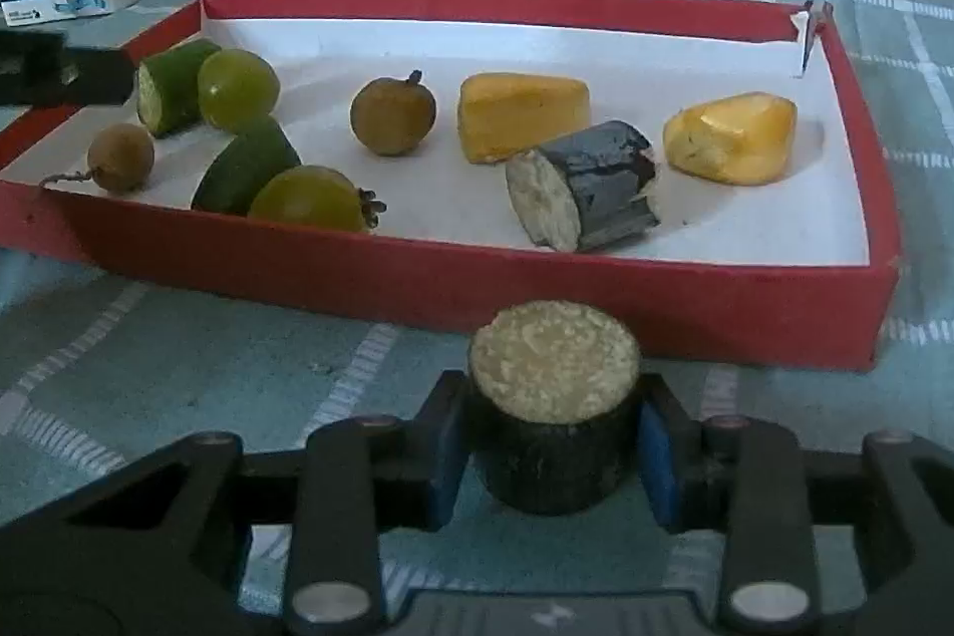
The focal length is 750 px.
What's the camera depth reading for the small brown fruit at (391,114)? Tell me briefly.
I'd say 264 millimeters.
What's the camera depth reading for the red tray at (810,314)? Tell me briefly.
I'd say 169 millimeters.
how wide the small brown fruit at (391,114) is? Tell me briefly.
Something like 31 millimeters.
